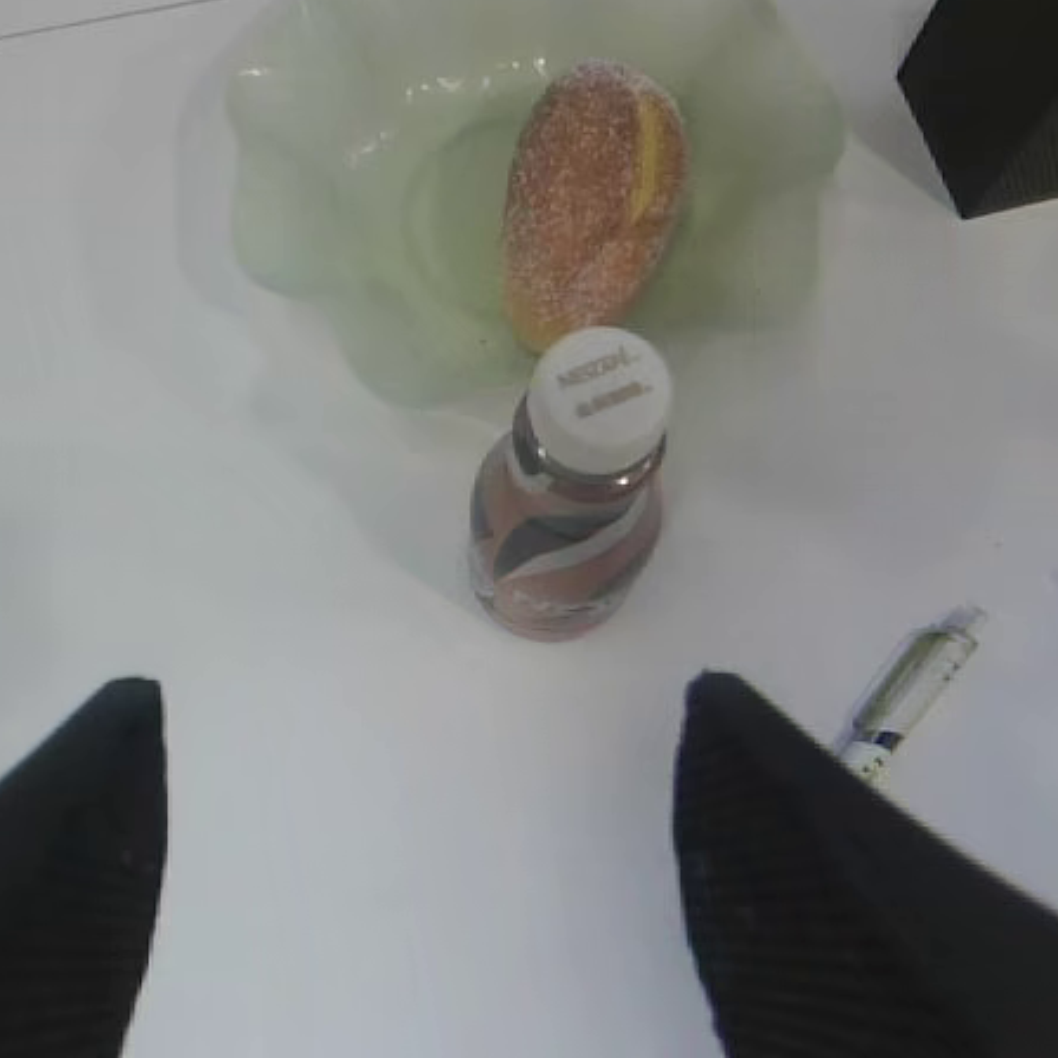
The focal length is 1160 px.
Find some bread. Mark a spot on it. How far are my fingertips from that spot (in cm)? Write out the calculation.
Where the fingertips would meet: at (423, 758), depth ≈ 12.0 cm
Bread: at (601, 154), depth ≈ 39.7 cm
Ahead = object depth − fingertip depth = 39.7 − 12.0 = 27.7 cm
Right of the fingertips ≈ 6.6 cm
Down from the fingertips ≈ -13.4 cm
Total distance = √(ahead² + right² + down²) = √(27.7² + 6.6² + (-13.4)²) = 31.5 cm
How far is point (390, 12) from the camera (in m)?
0.45
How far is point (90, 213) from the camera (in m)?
0.47
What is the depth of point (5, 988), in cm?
7.7
